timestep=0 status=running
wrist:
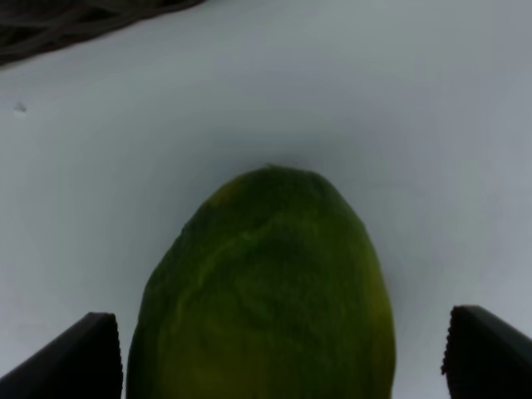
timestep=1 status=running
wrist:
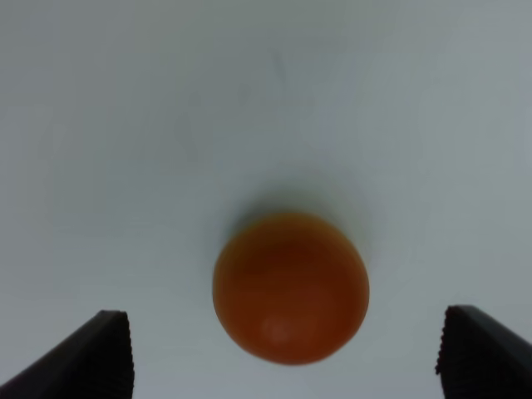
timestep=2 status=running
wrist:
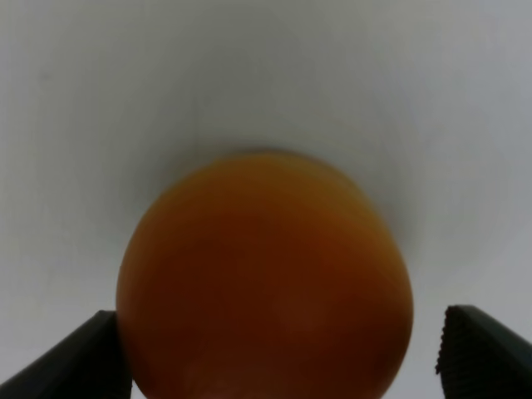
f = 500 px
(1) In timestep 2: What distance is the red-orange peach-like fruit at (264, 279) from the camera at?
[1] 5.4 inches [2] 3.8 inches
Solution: 2
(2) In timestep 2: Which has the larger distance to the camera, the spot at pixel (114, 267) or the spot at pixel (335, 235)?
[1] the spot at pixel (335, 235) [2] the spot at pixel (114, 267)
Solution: 2
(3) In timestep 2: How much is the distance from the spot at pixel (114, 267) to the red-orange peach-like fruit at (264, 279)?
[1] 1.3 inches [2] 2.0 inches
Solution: 2
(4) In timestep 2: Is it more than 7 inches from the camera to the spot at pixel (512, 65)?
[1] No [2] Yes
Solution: 1
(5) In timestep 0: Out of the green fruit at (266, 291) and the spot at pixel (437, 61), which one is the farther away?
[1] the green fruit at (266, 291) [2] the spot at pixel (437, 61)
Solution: 2
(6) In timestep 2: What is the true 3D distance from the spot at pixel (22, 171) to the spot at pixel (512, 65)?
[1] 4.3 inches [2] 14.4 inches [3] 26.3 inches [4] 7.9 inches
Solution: 1
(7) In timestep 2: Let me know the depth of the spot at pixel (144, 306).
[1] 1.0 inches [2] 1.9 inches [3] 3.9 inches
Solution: 3
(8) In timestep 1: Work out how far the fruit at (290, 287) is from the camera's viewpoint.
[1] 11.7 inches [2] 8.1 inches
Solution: 2
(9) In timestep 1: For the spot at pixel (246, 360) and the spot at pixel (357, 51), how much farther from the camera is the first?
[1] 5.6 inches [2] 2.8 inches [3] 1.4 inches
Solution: 3
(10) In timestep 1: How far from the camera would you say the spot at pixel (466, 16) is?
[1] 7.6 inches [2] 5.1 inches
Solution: 1
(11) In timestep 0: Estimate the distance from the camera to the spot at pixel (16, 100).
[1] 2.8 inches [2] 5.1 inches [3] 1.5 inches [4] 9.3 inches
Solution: 2
